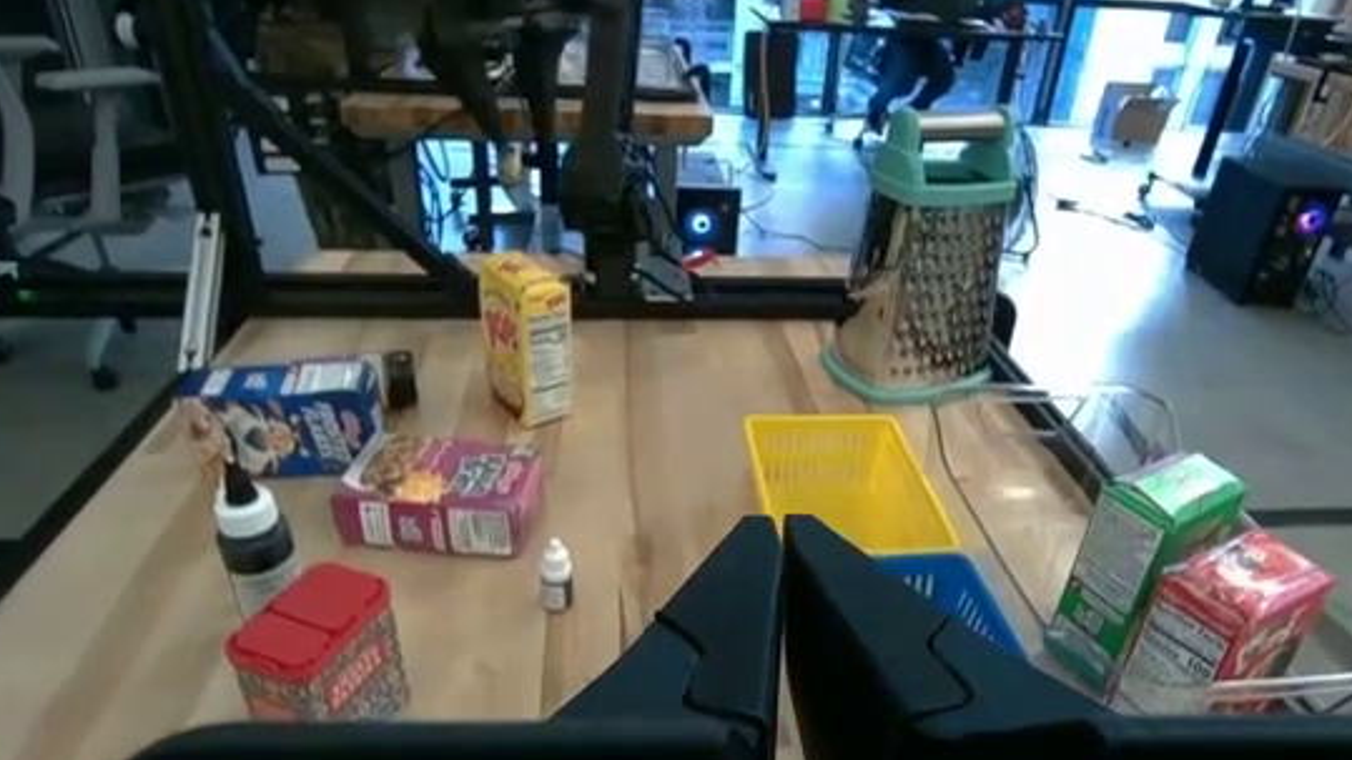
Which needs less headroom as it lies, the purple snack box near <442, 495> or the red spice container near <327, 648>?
The purple snack box.
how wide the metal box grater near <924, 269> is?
Approx. 0.124 m.
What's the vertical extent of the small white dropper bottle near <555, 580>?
Approx. 0.039 m.
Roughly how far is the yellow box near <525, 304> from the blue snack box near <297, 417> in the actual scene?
Approx. 0.177 m.
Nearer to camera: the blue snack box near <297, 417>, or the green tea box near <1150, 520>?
The green tea box.
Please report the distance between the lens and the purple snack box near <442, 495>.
Approx. 0.516 m.
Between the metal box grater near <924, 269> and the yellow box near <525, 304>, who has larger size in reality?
The metal box grater.
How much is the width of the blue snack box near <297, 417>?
Approx. 0.079 m.
